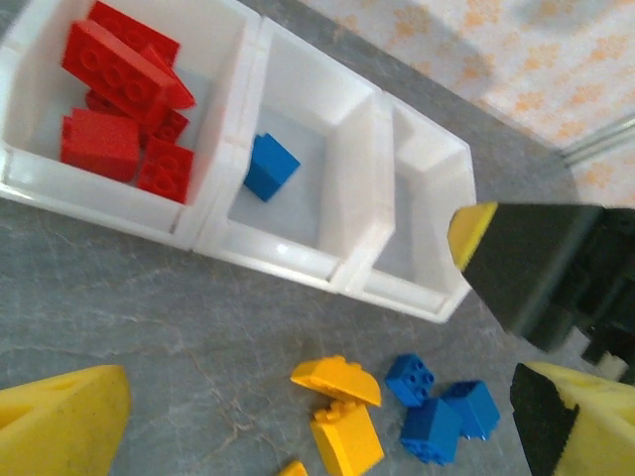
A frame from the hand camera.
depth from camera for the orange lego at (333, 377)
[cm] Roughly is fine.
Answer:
roughly 28 cm
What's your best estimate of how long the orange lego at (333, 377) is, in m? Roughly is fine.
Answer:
roughly 0.06 m
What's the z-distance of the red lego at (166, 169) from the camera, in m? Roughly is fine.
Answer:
roughly 0.27 m
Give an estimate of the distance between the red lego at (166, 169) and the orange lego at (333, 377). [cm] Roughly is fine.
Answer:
roughly 19 cm
